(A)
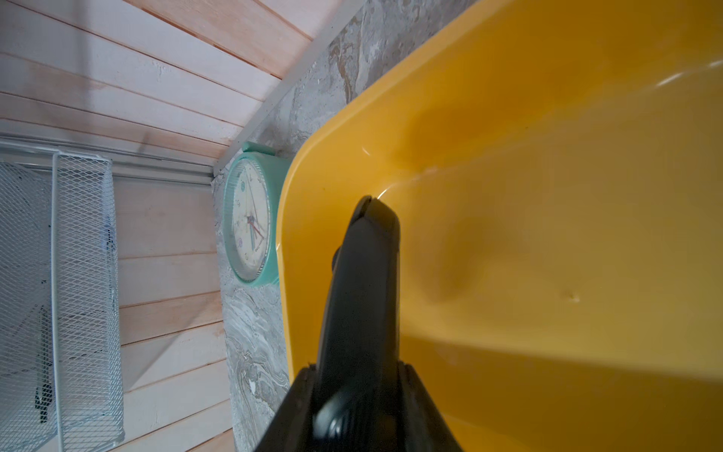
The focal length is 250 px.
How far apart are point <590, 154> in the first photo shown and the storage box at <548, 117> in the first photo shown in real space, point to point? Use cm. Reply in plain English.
My estimate is 2.0 centimeters.

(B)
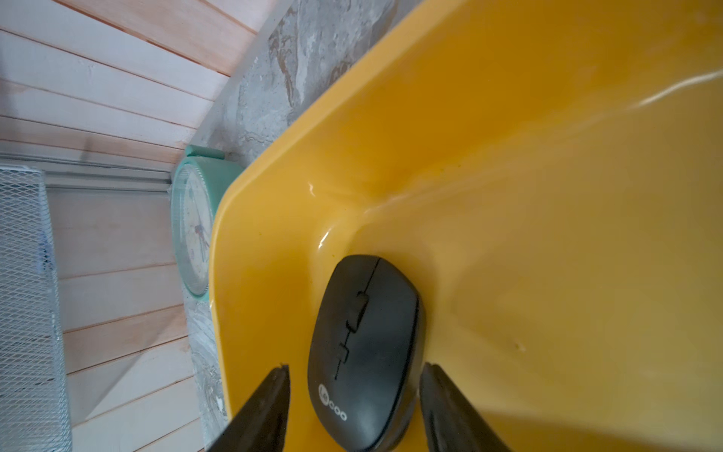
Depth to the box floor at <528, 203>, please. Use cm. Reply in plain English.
Around 8.7 centimeters.

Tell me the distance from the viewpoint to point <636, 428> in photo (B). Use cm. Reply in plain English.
7.5 centimeters or so.

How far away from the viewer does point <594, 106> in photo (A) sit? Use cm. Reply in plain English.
Its depth is about 9.2 centimeters.

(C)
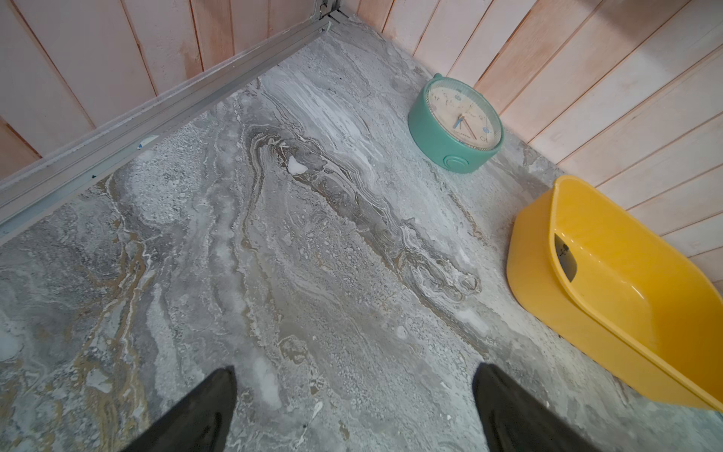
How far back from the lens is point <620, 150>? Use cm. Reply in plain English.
I'd say 39.9 centimeters.

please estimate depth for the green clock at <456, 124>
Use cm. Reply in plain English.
The camera is 31.6 centimeters from the green clock at <456, 124>.

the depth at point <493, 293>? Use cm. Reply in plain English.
Depth: 26.7 centimeters.

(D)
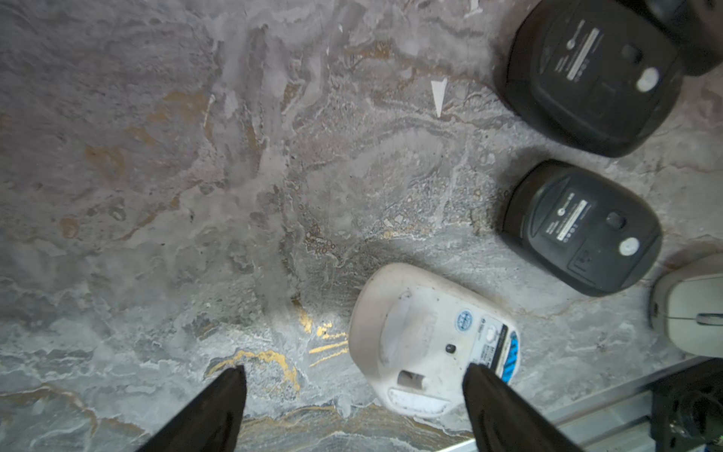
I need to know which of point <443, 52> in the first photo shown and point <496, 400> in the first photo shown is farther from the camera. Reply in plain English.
Farther: point <496, 400> in the first photo shown

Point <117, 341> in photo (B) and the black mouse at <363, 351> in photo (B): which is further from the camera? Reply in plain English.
Point <117, 341> in photo (B) is more distant.

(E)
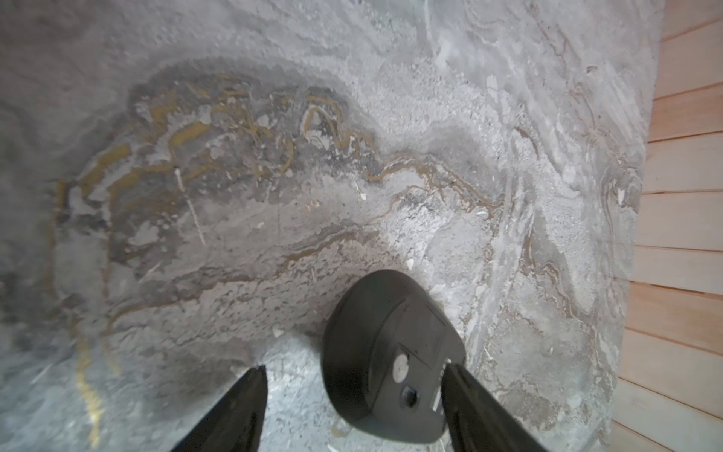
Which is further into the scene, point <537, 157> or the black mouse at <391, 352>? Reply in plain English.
The more distant is point <537, 157>.

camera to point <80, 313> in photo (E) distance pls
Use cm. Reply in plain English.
That's 7.6 centimeters.

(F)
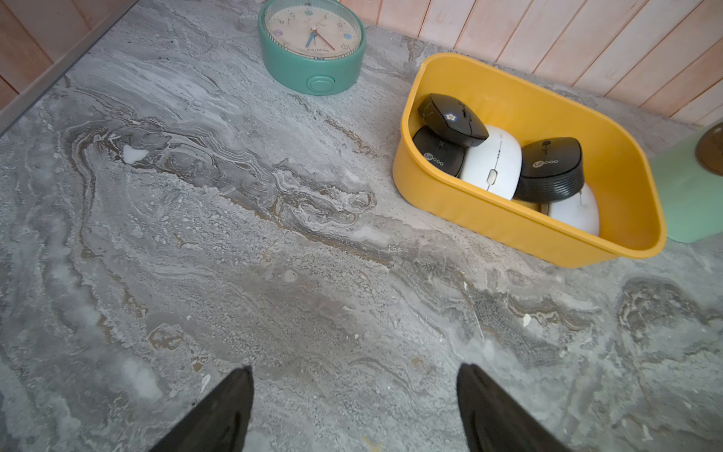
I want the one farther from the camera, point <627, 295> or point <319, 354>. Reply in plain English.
Point <627, 295> is the farther one.

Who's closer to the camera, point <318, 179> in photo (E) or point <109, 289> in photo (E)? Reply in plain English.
Point <109, 289> in photo (E), I think.

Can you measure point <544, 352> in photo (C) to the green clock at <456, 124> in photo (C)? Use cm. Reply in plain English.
It's about 25.6 centimeters.

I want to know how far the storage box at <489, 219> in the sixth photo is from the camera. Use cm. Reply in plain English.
Close to 22.6 centimeters.

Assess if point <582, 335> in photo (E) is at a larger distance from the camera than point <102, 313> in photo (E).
Yes.

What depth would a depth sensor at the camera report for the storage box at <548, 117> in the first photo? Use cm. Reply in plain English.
It's roughly 10.0 centimeters from the lens.

